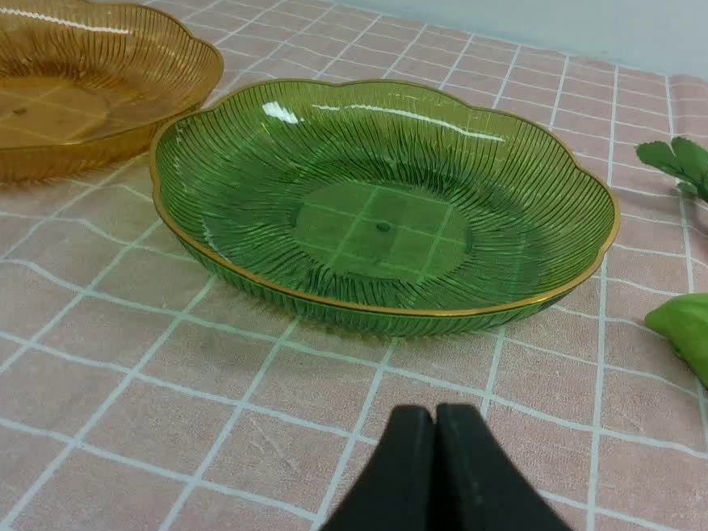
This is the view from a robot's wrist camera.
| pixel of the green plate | (x=382, y=200) |
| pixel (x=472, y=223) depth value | 42.4 cm. |
